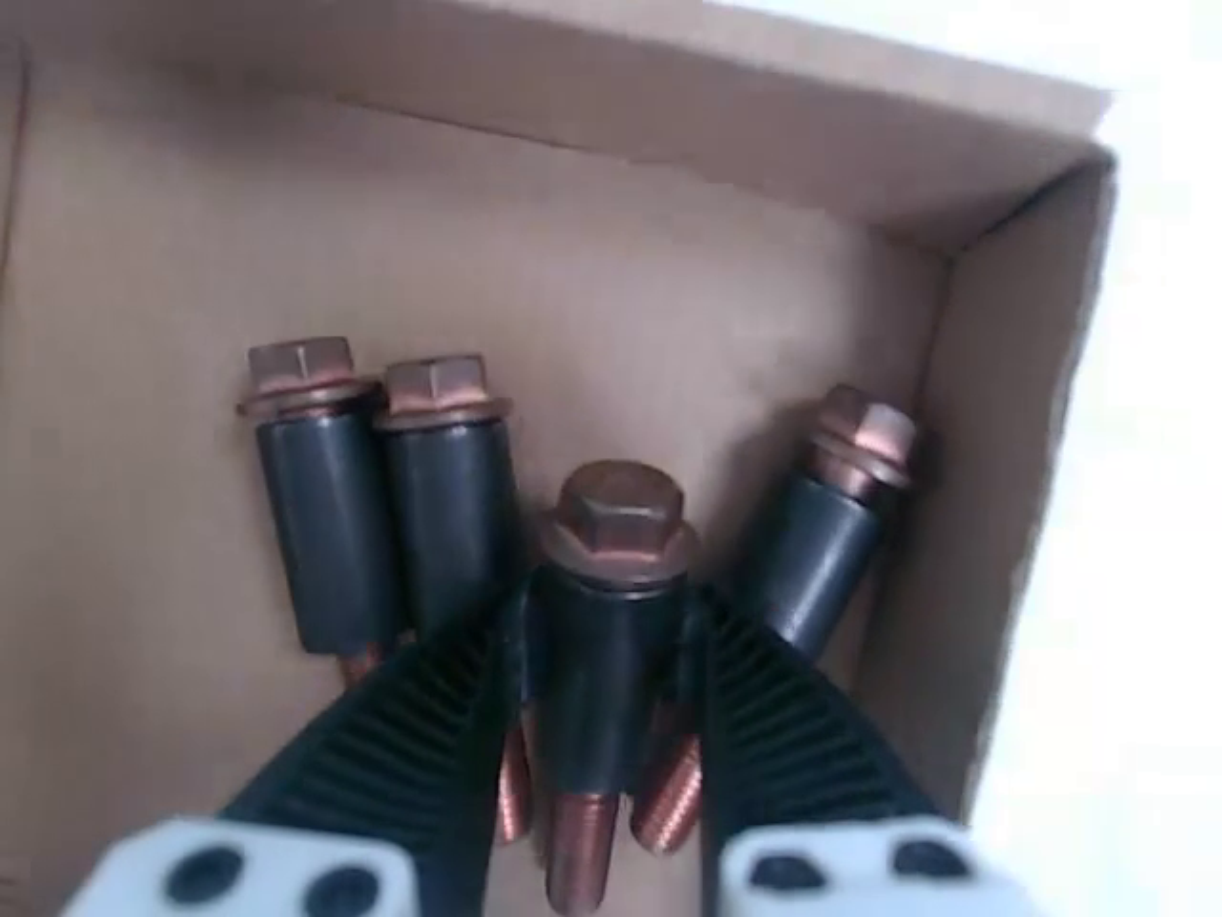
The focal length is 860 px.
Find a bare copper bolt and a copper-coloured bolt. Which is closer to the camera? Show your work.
Bare copper bolt: at (583, 820), depth ≈ 13.2 cm
Copper-coloured bolt: at (617, 530), depth ≈ 11.0 cm
Comparison: 11.0 < 13.2
Closer: copper-coloured bolt
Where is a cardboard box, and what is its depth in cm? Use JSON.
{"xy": [690, 214], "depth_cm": 13.5}
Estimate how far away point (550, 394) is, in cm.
13.9
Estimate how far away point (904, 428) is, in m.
0.124
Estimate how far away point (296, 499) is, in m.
0.126
